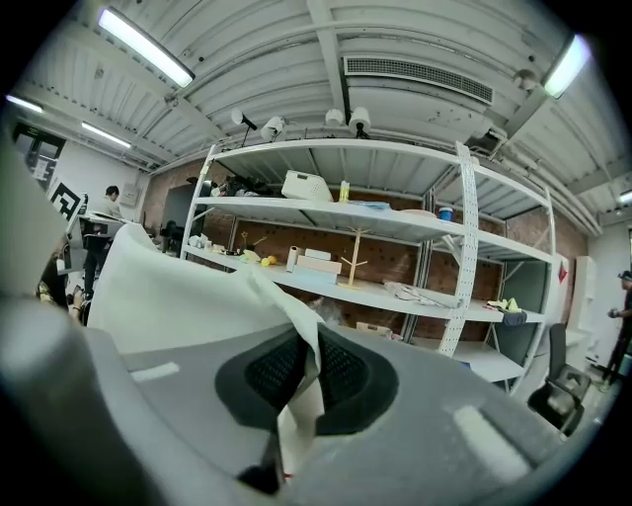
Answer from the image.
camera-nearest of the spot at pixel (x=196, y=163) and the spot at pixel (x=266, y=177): The spot at pixel (x=266, y=177)
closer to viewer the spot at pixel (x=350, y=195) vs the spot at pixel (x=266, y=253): The spot at pixel (x=350, y=195)
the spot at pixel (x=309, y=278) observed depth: 0.79 m
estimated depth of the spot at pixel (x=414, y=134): 1.10 m
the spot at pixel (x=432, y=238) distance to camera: 0.84 m
